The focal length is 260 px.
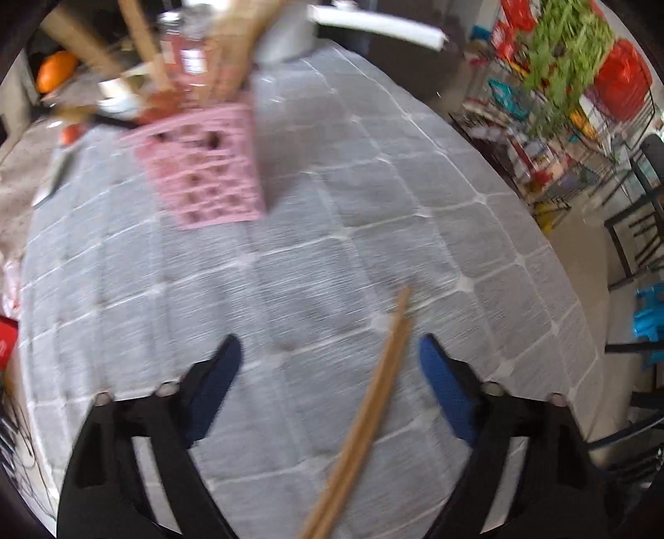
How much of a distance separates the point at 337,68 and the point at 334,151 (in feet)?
0.740

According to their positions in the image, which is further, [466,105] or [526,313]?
[466,105]

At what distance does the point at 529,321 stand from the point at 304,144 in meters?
0.260

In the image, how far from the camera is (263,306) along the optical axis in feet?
0.527

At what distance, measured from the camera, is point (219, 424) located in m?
0.126

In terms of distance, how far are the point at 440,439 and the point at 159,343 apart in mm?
198

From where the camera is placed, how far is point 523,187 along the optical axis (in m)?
0.351

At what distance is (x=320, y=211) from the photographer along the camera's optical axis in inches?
7.66

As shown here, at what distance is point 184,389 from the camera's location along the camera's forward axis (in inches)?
2.60

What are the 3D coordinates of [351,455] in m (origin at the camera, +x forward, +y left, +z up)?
(0.122, -0.012, -0.109)

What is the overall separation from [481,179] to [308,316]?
226mm

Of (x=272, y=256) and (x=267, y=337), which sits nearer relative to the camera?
(x=267, y=337)

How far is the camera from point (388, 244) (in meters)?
0.186

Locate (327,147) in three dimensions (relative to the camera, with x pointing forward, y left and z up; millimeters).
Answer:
(227, 4, 119)

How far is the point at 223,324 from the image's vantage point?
6.05 inches

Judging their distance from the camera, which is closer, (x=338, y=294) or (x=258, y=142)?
(x=338, y=294)

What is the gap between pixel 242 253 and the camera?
175 mm

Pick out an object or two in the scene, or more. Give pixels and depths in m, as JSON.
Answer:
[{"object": "tablecloth", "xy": [374, 207], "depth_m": 0.199}, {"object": "grey checked counter", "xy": [374, 187], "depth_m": 0.209}]
